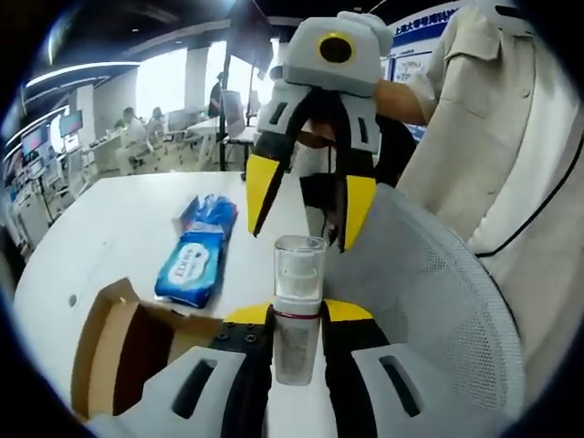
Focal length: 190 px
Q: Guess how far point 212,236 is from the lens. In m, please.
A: roughly 0.393 m
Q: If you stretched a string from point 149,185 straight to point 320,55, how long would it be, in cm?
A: roughly 83.0 cm
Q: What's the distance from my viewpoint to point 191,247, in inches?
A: roughly 14.1 in
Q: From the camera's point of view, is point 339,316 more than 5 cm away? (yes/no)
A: yes
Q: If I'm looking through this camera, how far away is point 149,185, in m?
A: roughly 0.623 m
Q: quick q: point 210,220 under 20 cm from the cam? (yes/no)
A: no
